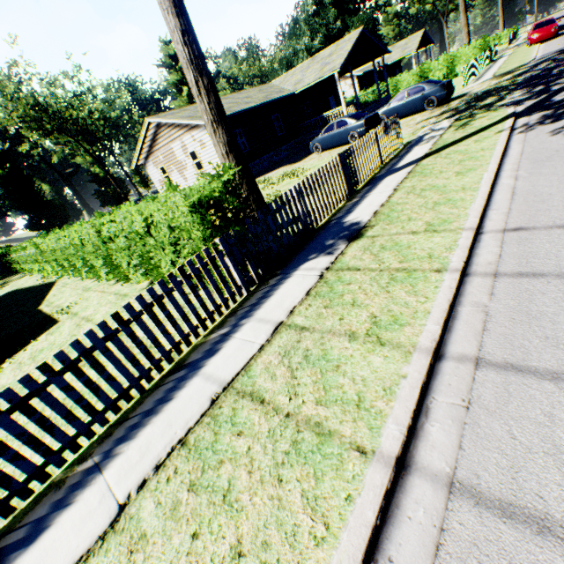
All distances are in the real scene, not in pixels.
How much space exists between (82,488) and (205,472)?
1592 mm

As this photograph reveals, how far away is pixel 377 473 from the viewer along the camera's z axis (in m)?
2.17

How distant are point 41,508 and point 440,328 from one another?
4802 millimetres

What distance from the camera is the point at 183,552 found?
2215mm

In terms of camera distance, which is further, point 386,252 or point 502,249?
point 386,252

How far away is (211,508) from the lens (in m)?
2.42

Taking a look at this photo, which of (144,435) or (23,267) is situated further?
(23,267)

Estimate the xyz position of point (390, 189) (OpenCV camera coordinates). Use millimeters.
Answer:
(2907, -2459, 7531)

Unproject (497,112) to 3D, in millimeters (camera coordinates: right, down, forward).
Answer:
(7772, -6119, 10172)

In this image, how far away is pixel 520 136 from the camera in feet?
24.8

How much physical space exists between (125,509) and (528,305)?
4613 millimetres

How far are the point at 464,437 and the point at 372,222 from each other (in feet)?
15.4

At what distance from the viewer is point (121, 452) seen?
11.0 ft

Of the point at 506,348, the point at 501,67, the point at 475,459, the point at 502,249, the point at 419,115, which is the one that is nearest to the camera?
the point at 475,459

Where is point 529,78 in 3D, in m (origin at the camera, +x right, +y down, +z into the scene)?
(11.94, -9.81, 13.62)

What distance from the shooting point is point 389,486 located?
2.12m

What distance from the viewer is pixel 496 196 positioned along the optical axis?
531cm

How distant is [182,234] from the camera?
5637 millimetres

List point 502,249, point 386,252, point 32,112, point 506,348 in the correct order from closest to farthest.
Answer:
point 506,348 < point 502,249 < point 386,252 < point 32,112

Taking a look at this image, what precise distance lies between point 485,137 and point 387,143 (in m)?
3.12

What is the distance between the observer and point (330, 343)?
354cm

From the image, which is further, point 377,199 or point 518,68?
point 518,68

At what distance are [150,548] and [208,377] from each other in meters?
1.79
